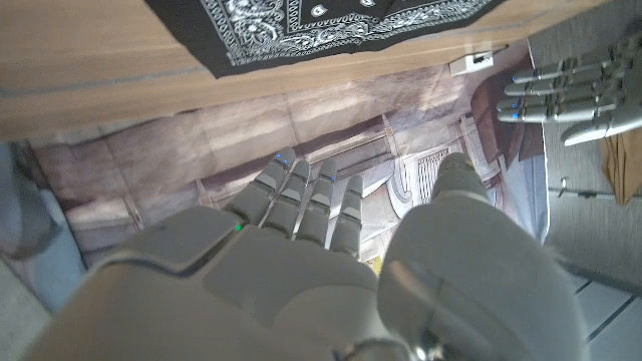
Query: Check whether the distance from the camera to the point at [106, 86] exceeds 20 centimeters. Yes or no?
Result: Yes.
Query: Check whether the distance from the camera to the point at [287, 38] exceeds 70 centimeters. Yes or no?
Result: No.
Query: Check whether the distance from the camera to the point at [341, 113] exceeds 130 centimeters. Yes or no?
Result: No.
